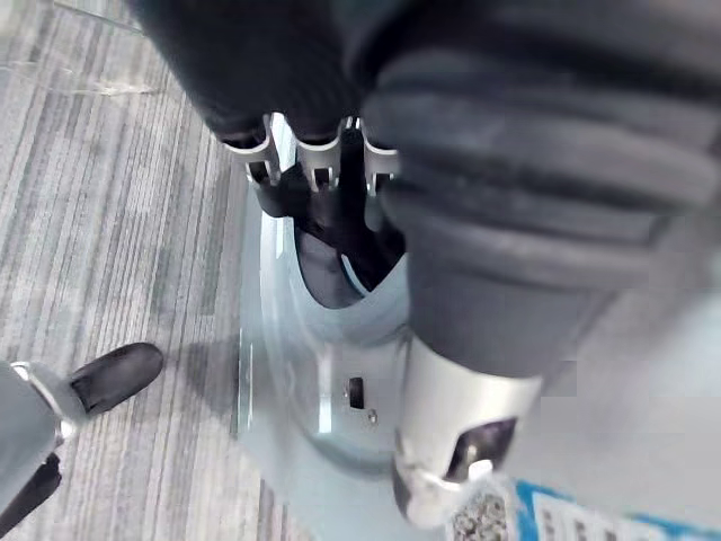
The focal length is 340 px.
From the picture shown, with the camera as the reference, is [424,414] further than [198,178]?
No

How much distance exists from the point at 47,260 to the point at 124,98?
291 millimetres

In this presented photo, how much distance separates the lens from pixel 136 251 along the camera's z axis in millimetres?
528

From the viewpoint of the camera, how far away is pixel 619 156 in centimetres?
3.8

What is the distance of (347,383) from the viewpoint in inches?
7.17

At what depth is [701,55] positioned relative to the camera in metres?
0.03

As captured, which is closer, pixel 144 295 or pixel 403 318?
pixel 403 318

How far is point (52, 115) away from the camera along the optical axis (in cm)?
51.2

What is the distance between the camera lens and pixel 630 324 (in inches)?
3.05

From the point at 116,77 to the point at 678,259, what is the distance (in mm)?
769

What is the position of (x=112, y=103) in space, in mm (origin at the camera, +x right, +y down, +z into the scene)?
(-420, -294, 553)

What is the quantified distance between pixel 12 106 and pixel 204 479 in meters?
0.62

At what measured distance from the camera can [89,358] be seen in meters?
0.48

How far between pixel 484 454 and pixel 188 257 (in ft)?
1.95

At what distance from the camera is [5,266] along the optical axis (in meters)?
0.46

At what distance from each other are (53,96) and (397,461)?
0.74 meters

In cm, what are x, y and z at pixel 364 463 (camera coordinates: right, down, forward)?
(-0.2, 9.0, 16.8)

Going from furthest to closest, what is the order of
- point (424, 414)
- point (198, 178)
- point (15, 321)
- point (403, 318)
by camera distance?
point (198, 178), point (15, 321), point (403, 318), point (424, 414)

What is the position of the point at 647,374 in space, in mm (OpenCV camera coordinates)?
(62, 21, 75)

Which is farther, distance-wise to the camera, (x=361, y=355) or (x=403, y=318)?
(x=361, y=355)

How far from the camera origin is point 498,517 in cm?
10.4

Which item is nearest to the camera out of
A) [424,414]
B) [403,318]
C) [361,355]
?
[424,414]

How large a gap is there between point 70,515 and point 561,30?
0.67m
